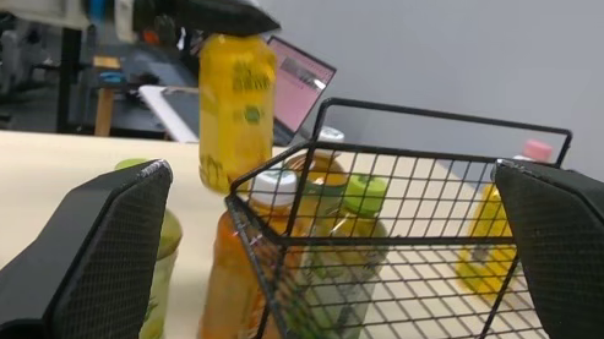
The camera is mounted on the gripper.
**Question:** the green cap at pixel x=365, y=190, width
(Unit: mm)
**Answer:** roughly 28 millimeters

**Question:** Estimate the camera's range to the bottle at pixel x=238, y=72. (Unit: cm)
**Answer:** It's 32.4 centimeters away.

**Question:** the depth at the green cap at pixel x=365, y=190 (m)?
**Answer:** The camera is 0.330 meters from the green cap at pixel x=365, y=190.

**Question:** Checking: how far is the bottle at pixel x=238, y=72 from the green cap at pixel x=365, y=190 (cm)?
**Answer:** Looks like 11.8 centimeters.

